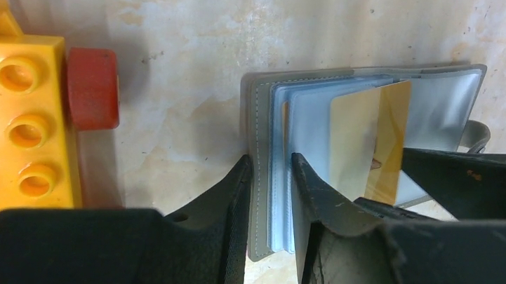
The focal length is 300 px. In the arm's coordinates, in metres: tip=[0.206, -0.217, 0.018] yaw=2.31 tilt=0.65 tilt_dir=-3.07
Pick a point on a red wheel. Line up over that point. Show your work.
Red wheel: at (92, 72)
Going straight down, the gripper lands at: (271, 160)
Error right in the picture ≈ -0.066 m
Error up in the picture ≈ 0.054 m
Picture right, in the arm's axes = (cos(yaw), sin(yaw)) = (cos(2.31), sin(2.31)) = (-0.674, 0.739)
Picture up, in the arm's axes = (-sin(yaw), cos(yaw)) = (-0.739, -0.674)
Move = error right × picture right + error up × picture up = -0.066 × (-0.674, 0.739) + 0.054 × (-0.739, -0.674) = (0.005, -0.085) m
New position = tip + move = (0.206, -0.217) + (0.005, -0.085) = (0.211, -0.302) m
Distance to move = √(0.005² + (-0.085)²) = 0.085 m
Lined up to begin with (within 0.02 m)? 0.085 ≥ 0.02, so no
